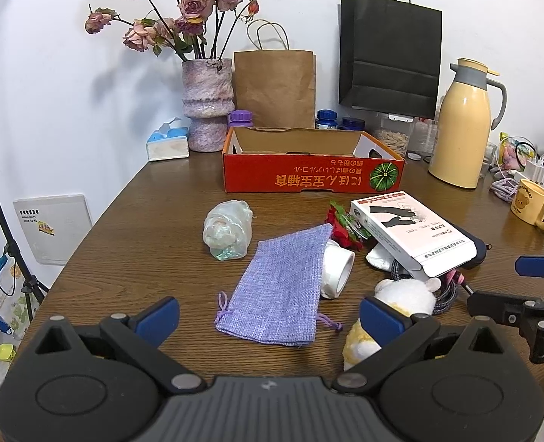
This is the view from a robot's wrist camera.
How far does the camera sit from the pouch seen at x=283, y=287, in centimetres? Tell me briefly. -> Approximately 27.0 centimeters.
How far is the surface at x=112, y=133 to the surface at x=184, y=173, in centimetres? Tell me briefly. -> About 39.8 centimeters apart.
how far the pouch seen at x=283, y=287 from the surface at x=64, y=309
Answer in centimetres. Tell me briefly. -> Somewhere around 24.6 centimeters.
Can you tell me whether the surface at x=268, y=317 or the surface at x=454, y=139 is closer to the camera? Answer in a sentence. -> The surface at x=268, y=317 is nearer.
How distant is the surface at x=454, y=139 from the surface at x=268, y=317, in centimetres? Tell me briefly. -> Around 58.4 centimeters.
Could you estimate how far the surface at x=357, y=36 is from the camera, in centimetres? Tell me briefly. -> Close to 56.3 centimeters.
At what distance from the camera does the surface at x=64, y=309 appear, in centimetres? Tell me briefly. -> Around 24.0 centimeters.
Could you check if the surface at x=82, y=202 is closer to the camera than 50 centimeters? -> no
